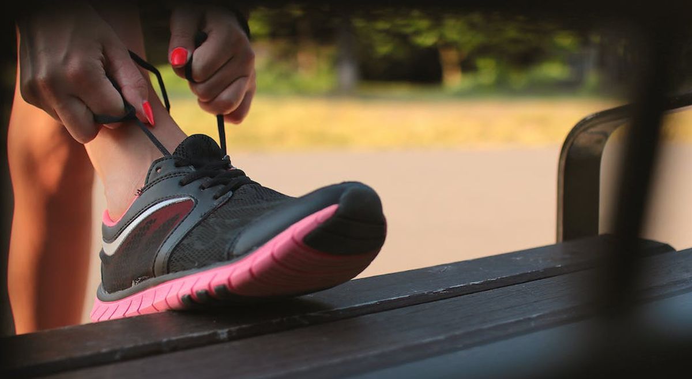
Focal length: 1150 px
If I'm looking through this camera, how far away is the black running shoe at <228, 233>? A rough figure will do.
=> about 958 millimeters
